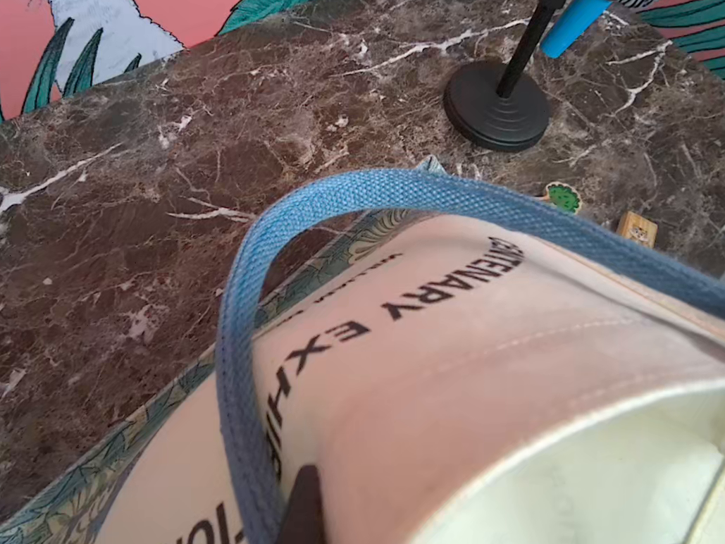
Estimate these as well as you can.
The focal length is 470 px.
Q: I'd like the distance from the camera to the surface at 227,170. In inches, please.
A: ~17.2 in
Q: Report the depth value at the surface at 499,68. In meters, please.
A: ~0.531 m
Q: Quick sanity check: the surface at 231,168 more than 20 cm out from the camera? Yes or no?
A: Yes
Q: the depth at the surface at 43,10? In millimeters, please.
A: ~379 mm
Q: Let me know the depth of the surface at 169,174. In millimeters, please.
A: ~427 mm
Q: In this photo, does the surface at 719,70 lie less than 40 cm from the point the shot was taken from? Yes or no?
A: No
